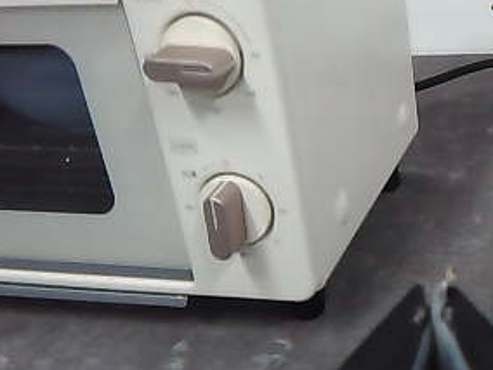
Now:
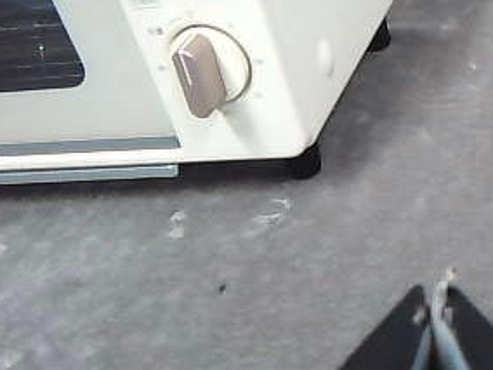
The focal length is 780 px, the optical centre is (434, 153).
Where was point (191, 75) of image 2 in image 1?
[218, 220]
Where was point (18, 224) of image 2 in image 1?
[21, 338]
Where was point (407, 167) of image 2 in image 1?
hidden
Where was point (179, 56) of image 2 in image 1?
[210, 202]
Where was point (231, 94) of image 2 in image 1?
[252, 238]
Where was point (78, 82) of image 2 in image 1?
[106, 210]
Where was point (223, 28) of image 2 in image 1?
[253, 178]
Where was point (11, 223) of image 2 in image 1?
[14, 335]
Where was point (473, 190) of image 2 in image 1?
hidden
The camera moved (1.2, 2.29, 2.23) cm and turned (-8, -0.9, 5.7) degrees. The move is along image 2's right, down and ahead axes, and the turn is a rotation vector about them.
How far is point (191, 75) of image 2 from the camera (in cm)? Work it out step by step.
Same point in image 1: (218, 220)
Lens distortion: small
Without the rotation = (218, 220) rotated by (8, 0.9, -5.7) degrees = (234, 131)
Disparity in y = 131 - 75 = 56 px
Pixels from centre = 131 - 153 = -22 px
Depth = (focal length · move down - pixels from centre · move ahead) / disparity = (780 · 2.29 - (-22) · 2.23) / 56 = (1786.2 - (-49.06)) / 56 = 1835.26 / 56 = 32.8 cm
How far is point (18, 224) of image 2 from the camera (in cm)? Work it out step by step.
Same point in image 1: (21, 338)
Lens distortion: small
Without the rotation = (21, 338) rotated by (8, 0.9, -5.7) degrees = (61, 263)
Disparity in x = 61 - 18 = 43 px
Pixels from centre = 61 - 434 = -373 px
Depth = (focal length · move right - pixels from centre · move ahead) / disparity = (780 · 1.2 - (-373) · 2.23) / 43 = (936 - (-831.79)) / 43 = 1767.79 / 43 = 41.1 cm
